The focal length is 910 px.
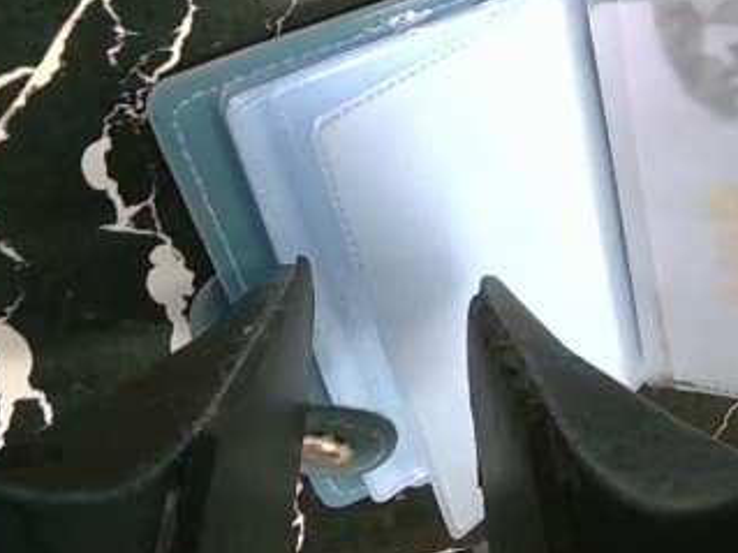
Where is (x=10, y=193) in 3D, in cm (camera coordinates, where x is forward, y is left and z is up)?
(15.7, 6.1, 1.4)

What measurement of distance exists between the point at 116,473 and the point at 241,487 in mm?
26

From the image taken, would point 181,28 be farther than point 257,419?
Yes

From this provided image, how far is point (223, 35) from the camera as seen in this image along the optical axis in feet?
0.49

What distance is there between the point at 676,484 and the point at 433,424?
0.380 feet

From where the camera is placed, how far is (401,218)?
161mm

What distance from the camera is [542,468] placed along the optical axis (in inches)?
3.18

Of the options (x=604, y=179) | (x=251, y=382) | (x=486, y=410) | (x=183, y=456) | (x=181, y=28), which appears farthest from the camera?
(x=604, y=179)

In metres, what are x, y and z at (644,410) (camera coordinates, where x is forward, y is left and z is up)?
(0.091, -0.027, -0.013)

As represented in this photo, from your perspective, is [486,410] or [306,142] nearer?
[486,410]

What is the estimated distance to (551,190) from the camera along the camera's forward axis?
0.17 meters

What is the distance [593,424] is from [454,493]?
11.4 cm

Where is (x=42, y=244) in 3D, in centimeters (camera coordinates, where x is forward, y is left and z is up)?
(16.3, 5.8, 0.6)

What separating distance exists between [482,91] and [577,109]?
0.02 metres

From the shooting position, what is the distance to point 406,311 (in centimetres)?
17.0

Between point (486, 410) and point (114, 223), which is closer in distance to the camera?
point (486, 410)

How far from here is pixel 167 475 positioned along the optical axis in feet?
0.23

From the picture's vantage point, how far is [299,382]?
0.474 feet

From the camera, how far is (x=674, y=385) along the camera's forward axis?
0.20m

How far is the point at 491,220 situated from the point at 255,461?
77mm

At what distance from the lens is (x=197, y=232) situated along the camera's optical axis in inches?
6.61

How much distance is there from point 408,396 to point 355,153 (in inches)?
2.03

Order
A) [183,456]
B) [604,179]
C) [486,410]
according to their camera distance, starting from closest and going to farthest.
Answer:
1. [183,456]
2. [486,410]
3. [604,179]
